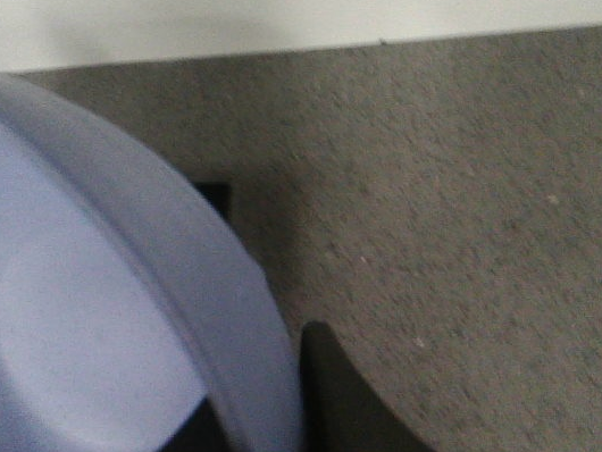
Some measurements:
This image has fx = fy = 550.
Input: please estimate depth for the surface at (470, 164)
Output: 36.4 cm
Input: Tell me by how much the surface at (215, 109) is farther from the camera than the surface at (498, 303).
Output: 7.1 cm
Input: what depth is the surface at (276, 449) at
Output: 7.8 cm
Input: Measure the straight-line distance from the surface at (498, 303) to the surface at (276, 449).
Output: 28.8 cm
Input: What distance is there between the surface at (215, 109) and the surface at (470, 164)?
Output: 18.5 cm
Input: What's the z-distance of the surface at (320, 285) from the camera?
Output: 36.0 cm
